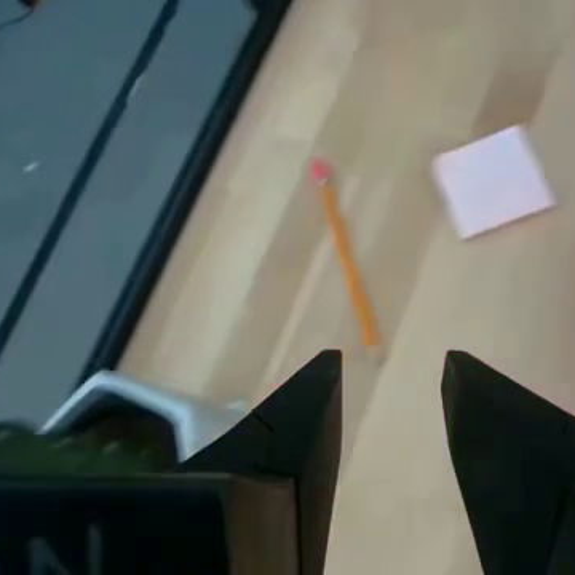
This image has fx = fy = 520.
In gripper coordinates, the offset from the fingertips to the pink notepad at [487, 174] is 10.5 cm to the right, 0.2 cm up and 33.2 cm forward.
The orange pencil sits 39.7 cm from the gripper's fingertips.
